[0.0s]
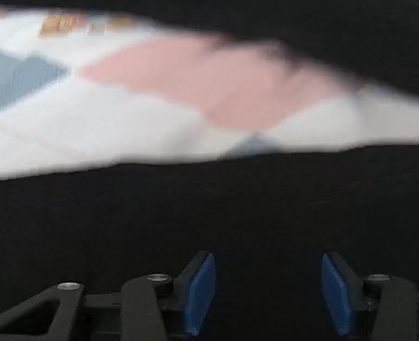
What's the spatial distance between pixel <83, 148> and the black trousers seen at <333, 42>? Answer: ~19.4 cm
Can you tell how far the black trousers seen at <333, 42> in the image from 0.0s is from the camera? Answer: ~28.6 cm
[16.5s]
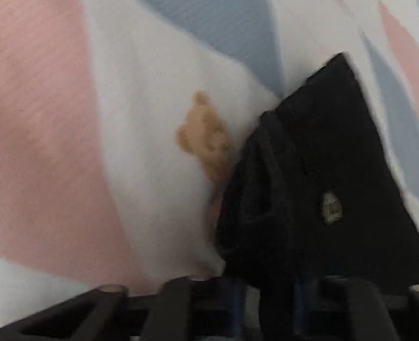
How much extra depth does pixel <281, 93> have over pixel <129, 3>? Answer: ~4.8 cm
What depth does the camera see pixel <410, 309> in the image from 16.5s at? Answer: ~8.3 cm
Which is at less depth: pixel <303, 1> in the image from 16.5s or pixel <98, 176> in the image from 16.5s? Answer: pixel <98, 176> in the image from 16.5s
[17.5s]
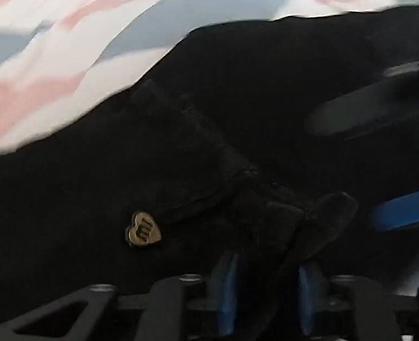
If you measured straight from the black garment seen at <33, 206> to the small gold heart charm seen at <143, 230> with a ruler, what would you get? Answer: ~6.3 cm
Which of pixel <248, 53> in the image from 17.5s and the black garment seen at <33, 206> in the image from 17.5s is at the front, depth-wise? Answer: the black garment seen at <33, 206> in the image from 17.5s
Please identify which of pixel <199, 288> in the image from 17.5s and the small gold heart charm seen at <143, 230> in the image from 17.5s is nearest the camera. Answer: pixel <199, 288> in the image from 17.5s
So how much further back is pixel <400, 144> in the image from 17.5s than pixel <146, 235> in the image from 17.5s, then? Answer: ~4.7 cm
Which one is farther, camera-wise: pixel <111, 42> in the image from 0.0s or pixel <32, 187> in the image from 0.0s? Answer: pixel <111, 42> in the image from 0.0s
